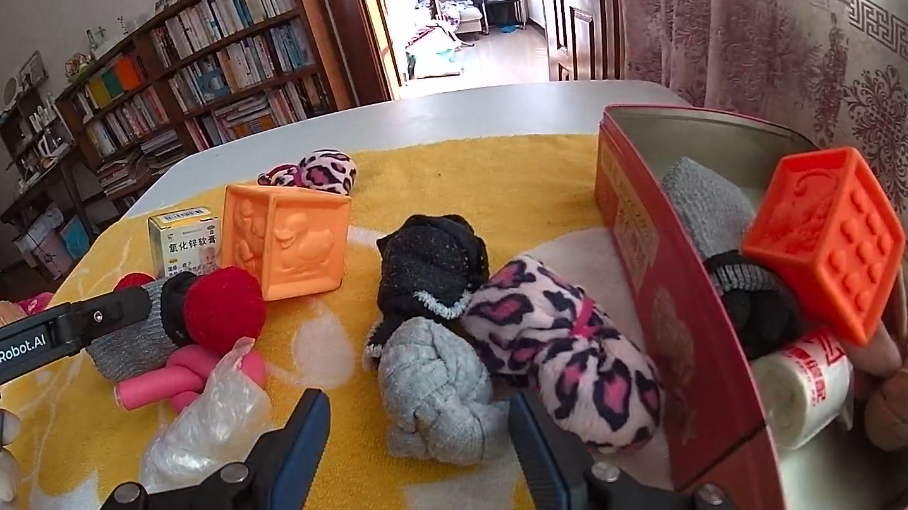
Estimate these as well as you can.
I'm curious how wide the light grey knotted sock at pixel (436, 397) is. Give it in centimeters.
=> 3.8 centimeters.
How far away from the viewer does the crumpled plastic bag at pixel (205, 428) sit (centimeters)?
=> 11.9 centimeters.
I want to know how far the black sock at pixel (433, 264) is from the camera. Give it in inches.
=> 6.2 inches.
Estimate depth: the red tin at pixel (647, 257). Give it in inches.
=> 5.7 inches.
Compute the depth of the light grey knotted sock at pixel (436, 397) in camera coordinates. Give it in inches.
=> 4.7 inches.
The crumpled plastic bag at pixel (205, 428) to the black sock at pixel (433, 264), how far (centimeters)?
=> 11.0 centimeters.
